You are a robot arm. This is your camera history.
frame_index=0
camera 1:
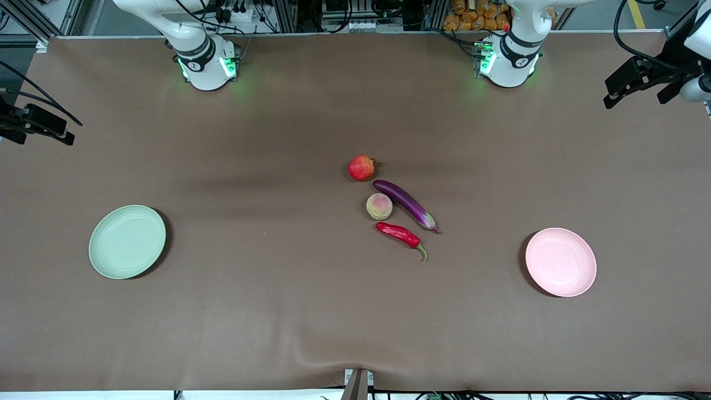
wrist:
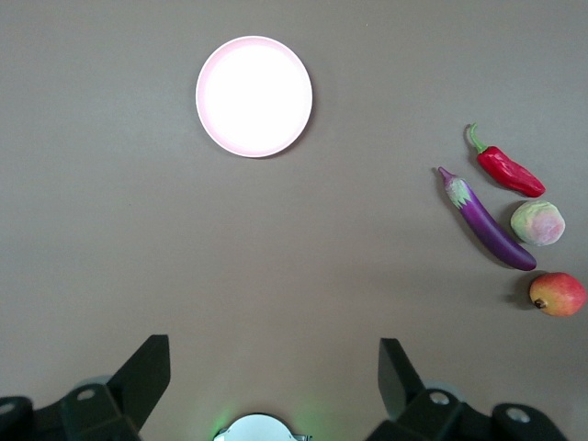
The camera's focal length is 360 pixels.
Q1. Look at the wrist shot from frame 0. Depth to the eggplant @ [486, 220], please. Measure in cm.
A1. roughly 61.1 centimeters

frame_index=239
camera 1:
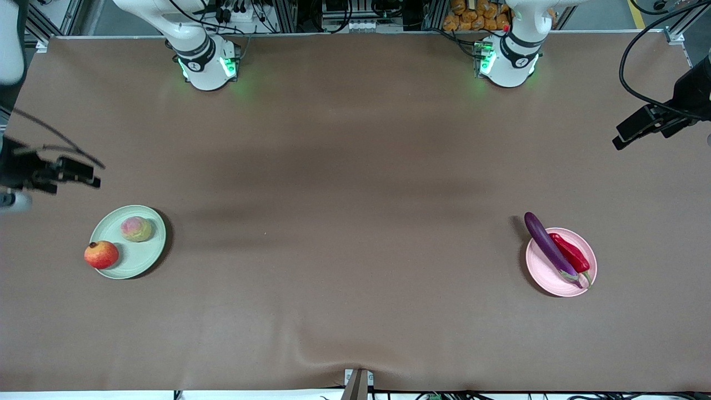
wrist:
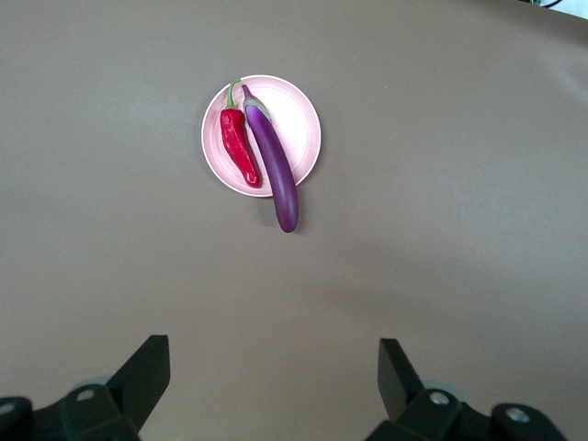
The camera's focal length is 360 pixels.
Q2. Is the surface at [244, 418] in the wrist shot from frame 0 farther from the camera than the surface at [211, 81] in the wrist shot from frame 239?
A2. yes

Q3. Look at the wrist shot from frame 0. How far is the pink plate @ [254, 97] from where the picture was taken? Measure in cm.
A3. roughly 61.9 centimeters

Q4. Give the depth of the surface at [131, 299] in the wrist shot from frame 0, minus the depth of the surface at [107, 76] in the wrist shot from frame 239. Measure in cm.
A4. 9.2 centimeters

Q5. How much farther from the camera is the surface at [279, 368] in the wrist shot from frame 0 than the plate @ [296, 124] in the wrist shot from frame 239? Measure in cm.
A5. 9.9 centimeters

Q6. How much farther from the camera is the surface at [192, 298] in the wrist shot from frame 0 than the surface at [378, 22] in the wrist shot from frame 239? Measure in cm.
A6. 9.3 centimeters

